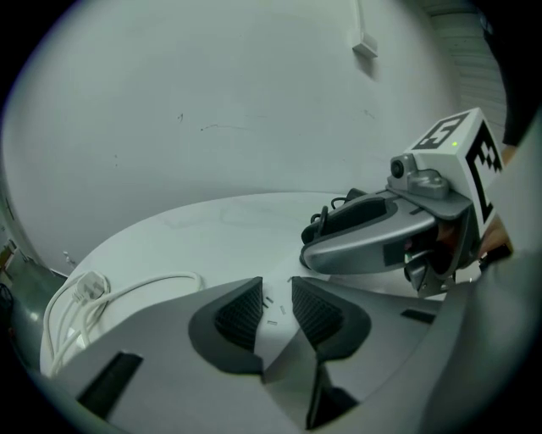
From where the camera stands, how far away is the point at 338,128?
33.1 cm

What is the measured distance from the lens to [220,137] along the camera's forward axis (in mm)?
282

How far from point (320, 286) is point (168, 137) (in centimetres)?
42.7

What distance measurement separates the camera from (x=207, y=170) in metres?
0.32

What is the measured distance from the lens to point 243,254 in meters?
0.18

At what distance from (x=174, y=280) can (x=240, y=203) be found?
0.22 meters

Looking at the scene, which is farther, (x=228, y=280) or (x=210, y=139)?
(x=210, y=139)

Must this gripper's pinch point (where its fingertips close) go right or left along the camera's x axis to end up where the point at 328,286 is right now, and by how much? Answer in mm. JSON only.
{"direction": "right", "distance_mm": 33}

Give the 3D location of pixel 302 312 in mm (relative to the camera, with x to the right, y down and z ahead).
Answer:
(24, 78, 88)

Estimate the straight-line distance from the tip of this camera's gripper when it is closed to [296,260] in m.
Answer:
0.04

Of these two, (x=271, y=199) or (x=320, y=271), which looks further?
(x=271, y=199)

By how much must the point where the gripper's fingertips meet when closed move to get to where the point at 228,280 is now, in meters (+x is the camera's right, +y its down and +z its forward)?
(-0.062, 0.025, 0.031)

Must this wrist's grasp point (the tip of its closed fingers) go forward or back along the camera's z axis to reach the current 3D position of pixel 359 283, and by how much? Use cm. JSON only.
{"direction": "forward", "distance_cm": 3.2}

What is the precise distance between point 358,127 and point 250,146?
37.6cm

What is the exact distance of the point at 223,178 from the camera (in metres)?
0.34

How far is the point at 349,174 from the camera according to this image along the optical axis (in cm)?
42.3

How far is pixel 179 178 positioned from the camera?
0.30 metres

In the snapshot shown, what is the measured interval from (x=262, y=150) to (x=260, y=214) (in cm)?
18.3

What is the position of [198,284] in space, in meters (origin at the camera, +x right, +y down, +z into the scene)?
(-0.088, 0.081, 0.129)

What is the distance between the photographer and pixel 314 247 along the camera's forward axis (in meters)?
0.10

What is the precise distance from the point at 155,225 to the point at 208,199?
171 mm

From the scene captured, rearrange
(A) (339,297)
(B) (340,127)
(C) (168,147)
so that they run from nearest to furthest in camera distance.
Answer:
(A) (339,297) → (C) (168,147) → (B) (340,127)

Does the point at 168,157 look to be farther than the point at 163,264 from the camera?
Yes

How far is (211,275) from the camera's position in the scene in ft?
0.47

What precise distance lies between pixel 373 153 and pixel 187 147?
638 millimetres

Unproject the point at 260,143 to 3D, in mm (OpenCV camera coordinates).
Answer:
(-33, -194, 315)

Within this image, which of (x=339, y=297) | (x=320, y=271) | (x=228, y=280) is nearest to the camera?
(x=339, y=297)
